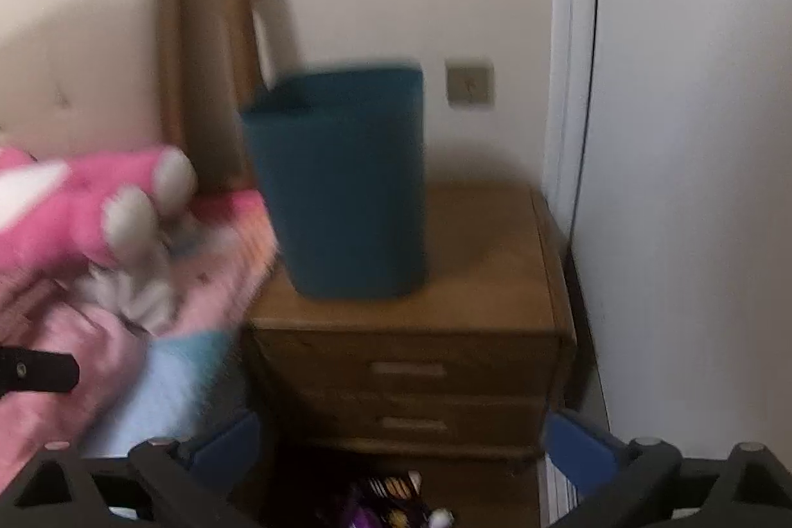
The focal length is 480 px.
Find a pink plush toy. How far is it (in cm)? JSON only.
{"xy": [19, 212], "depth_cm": 56.6}
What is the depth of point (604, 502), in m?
0.068
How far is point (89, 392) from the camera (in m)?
0.477
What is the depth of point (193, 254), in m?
0.756
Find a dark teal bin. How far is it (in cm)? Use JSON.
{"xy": [333, 142], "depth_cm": 48.0}
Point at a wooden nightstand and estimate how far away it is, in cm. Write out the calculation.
Pixel: (455, 369)
Edge pixels: (247, 321), (572, 321)
Size in the image = 572 - 247 = 325 px
Physical size ≈ 45.6 cm
Distance = focal length * physical size / size in the image = 480 * 45.6 / 325 = 67.3 cm
